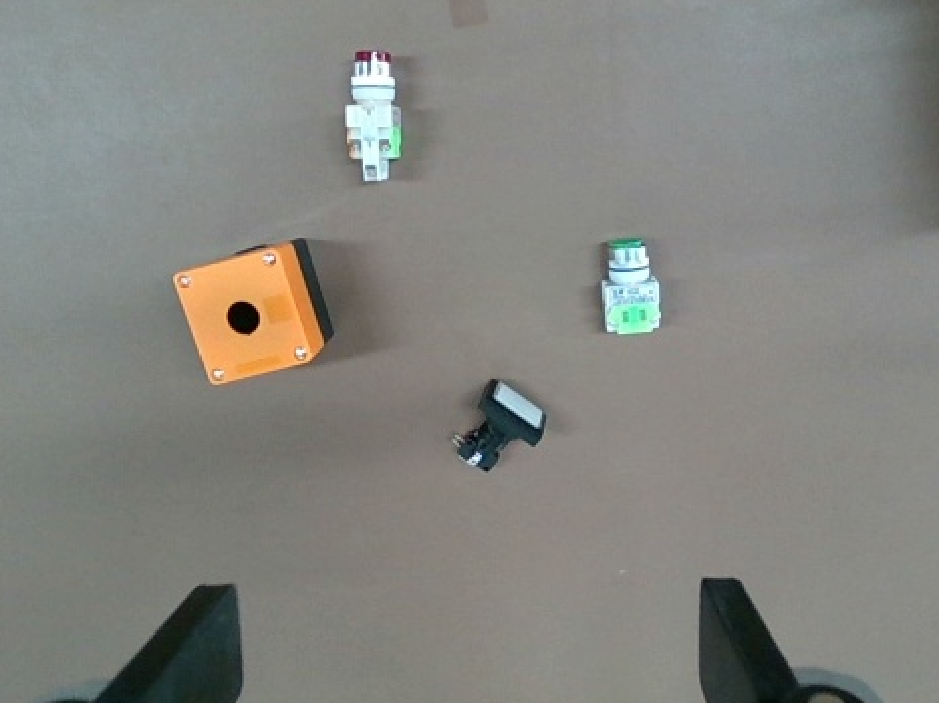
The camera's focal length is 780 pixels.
Of the green-capped switch or the red button seen at x=371, y=115, which one would someone be wrong to call the one on the right in this photo? Answer: The red button
Which side of the green-capped switch needs a block so the red button seen at x=371, y=115 can't slide sideways into it, right or left, from the camera's view? Answer: Left
